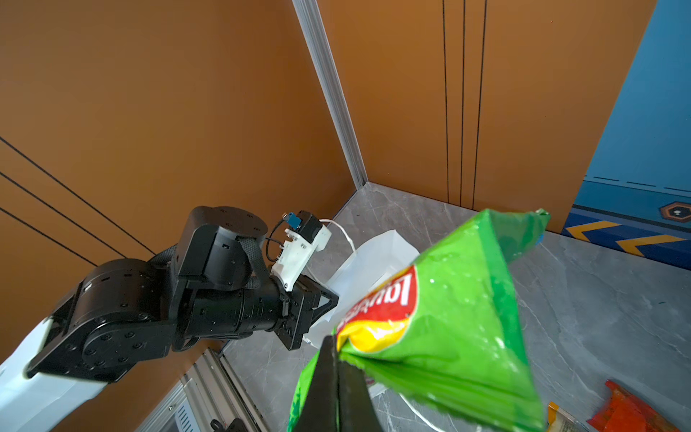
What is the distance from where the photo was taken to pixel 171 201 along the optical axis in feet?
1.767

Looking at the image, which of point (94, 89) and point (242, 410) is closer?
point (94, 89)

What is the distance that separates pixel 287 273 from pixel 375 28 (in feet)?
1.839

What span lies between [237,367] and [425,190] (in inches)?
28.73

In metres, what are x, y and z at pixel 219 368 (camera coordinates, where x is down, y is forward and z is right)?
(0.395, 0.642, -0.313)

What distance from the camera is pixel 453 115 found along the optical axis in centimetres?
58.4

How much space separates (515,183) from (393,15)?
18.31 inches

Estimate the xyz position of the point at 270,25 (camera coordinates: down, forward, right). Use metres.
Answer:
(-0.418, 0.586, -0.163)

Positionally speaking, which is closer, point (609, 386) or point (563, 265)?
point (609, 386)

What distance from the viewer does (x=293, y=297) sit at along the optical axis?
0.953 ft

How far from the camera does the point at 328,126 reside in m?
0.801

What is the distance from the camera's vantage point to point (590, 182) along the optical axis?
49.0 cm

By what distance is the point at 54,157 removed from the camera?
399 millimetres

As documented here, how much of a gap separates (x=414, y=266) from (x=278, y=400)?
62.1cm

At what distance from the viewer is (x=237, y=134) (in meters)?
0.602

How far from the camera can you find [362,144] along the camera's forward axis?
2.821 ft

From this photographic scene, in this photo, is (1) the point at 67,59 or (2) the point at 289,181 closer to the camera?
(1) the point at 67,59

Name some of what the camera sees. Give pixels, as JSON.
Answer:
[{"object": "crinkly green plastic packet", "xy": [448, 318]}]
